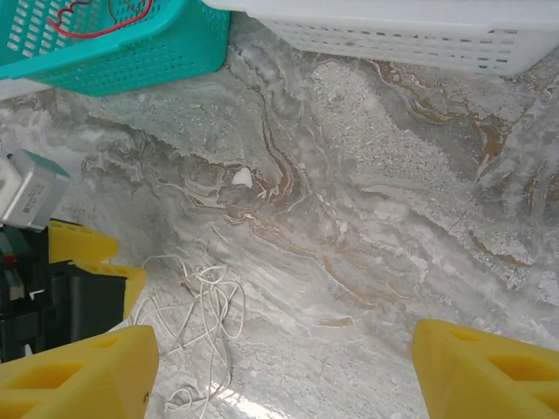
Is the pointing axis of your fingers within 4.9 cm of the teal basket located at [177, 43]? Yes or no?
No.

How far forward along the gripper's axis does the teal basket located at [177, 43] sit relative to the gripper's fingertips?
25.0 cm.

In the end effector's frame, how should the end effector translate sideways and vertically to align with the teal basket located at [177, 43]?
8.7 cm to the left; 7.7 cm up.

